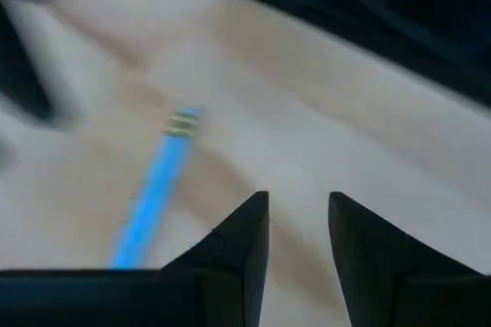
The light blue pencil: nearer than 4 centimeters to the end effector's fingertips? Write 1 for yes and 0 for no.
0
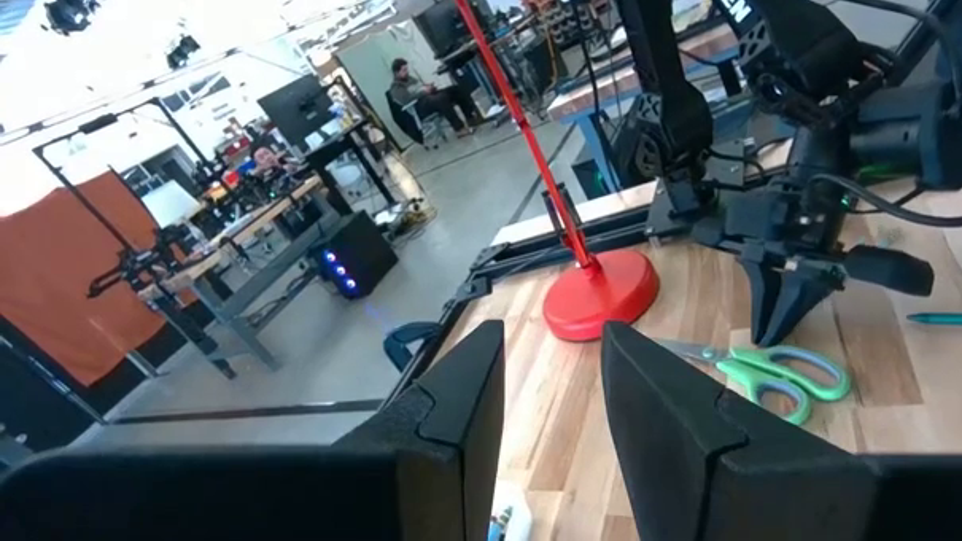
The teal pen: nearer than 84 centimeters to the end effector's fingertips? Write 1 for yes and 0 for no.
1
